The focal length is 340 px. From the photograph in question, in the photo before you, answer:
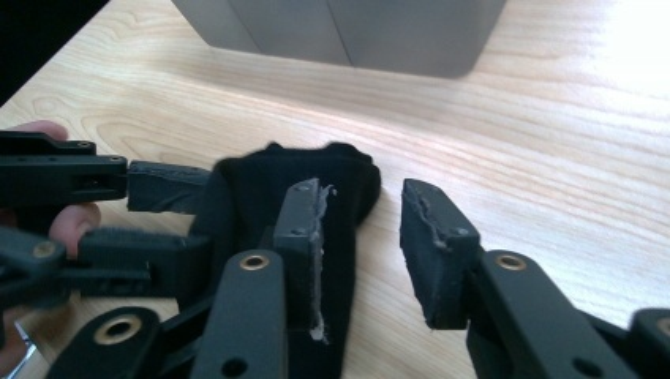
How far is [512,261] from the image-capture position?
0.234ft

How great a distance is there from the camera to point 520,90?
16.9 centimetres

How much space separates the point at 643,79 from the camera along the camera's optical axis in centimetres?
15.1

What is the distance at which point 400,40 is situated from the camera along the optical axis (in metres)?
0.174

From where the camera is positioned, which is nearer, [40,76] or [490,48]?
[490,48]

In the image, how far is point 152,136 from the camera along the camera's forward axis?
0.246 meters

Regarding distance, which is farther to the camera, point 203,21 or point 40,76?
point 40,76

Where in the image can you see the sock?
[245,190]

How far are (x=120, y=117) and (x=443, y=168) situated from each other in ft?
0.825

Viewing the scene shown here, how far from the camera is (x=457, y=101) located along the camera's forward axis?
0.177m

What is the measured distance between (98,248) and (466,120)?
0.165 meters

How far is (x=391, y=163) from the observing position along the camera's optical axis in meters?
0.173

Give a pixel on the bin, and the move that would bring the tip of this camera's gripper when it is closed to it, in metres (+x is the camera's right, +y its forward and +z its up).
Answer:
[340, 30], offset (-0.005, 0.076, 0.096)

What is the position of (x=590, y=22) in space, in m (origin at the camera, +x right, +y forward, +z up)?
(0.131, 0.174, 0.086)

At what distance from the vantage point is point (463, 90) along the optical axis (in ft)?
0.587

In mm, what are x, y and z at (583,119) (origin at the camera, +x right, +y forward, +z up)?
(112, 152, 32)

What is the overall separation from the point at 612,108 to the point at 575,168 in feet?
0.114

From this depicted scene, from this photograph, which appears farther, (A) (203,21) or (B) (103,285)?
(A) (203,21)
